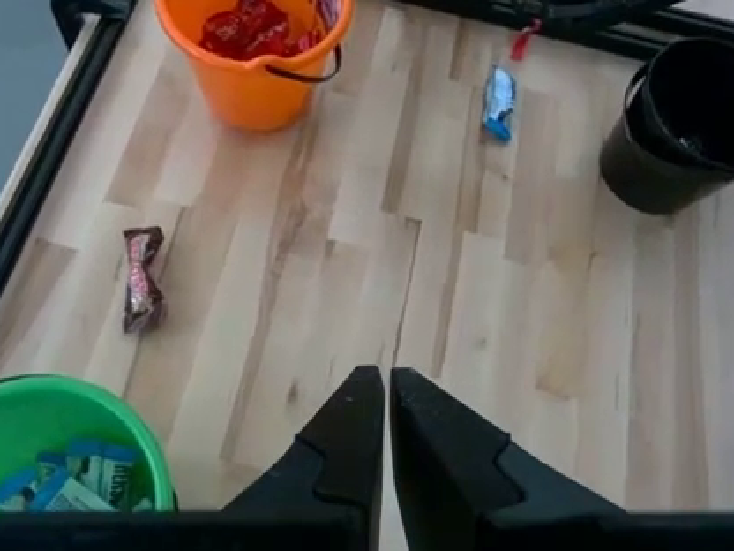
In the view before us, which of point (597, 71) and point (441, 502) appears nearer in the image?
point (441, 502)

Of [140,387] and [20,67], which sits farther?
[20,67]

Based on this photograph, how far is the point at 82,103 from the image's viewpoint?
56.1cm

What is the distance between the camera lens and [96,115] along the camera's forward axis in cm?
56.9

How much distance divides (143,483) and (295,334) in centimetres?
17.6

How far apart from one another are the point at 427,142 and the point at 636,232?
23.5 cm

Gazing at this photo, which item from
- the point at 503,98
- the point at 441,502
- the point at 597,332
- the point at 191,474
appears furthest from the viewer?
the point at 503,98

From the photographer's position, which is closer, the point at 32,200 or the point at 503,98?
the point at 32,200

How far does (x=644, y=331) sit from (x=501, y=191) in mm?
195

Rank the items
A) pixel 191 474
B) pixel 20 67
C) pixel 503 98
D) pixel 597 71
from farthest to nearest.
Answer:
pixel 20 67 → pixel 597 71 → pixel 503 98 → pixel 191 474

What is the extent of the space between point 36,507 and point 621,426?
491mm

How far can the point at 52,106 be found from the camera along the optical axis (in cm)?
55.2

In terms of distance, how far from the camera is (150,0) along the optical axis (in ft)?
2.069

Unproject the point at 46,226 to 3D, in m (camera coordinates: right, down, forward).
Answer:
(-0.301, -0.046, 0.519)

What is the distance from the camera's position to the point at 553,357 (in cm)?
54.4

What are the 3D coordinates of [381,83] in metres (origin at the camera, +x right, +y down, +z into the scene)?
(0.015, -0.210, 0.634)

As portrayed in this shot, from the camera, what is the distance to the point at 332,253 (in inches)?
21.72

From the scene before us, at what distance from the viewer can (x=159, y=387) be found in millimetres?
482

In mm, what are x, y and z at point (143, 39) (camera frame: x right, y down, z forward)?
(-243, -256, 611)

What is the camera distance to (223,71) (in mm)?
468

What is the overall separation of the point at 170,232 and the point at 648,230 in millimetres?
486

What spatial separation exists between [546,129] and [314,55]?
295 mm

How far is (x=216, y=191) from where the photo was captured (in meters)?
0.558
